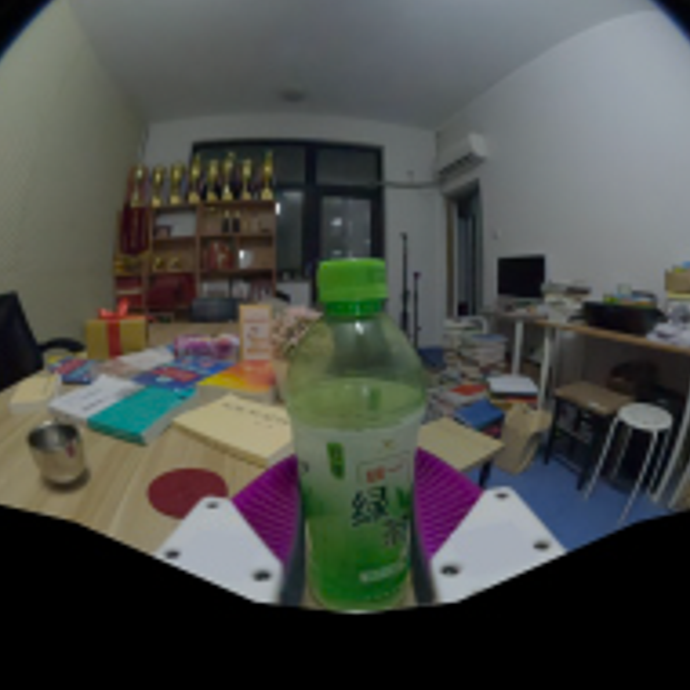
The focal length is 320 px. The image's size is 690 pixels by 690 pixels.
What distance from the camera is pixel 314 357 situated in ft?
0.330

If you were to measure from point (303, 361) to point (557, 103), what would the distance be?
9.011 ft

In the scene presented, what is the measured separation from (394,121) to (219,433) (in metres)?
4.076

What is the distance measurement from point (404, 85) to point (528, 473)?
3.434m

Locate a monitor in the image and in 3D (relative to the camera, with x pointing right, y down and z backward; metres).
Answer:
(521,277), at (1.431, -0.531, -2.257)

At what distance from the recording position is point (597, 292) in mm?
1559

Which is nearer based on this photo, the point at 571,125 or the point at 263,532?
the point at 263,532

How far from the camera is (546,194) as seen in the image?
1.865 metres

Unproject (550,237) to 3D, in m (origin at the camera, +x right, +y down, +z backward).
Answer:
(1.557, -0.794, -1.940)

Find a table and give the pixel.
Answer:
(121, 481)

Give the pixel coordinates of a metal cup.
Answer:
(59, 455)

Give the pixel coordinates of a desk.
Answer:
(637, 339)

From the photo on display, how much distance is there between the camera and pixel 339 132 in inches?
123.09

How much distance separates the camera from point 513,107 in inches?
74.69

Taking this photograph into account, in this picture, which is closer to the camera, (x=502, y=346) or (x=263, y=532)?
(x=263, y=532)

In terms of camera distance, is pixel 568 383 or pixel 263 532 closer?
pixel 263 532

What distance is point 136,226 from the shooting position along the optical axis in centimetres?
257.0

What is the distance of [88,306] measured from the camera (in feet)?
7.079

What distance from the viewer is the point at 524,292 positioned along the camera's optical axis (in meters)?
2.236

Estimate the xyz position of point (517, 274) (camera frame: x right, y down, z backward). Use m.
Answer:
(1.423, -0.570, -2.300)

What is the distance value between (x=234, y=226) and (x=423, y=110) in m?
2.516
